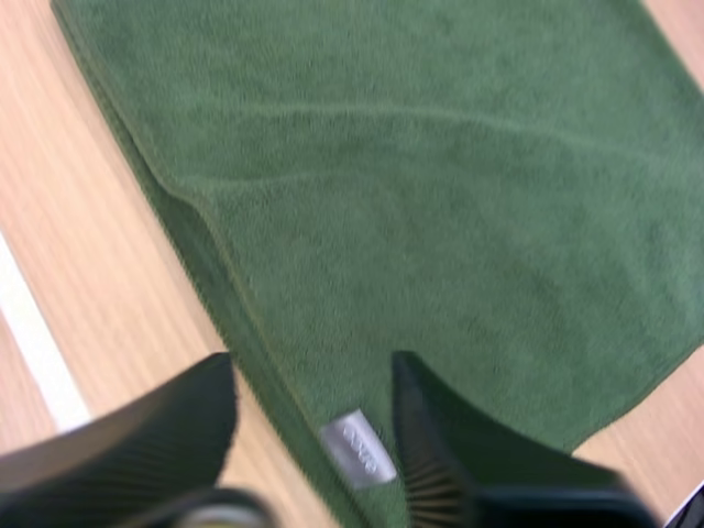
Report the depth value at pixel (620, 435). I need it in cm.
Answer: 23.7 centimeters
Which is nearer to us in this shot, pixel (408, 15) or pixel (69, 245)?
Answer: Pixel (69, 245)
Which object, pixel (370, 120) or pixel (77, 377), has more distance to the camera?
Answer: Pixel (370, 120)
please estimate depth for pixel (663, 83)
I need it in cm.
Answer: 31.0 centimeters
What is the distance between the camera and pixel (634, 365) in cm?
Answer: 25.0 centimeters
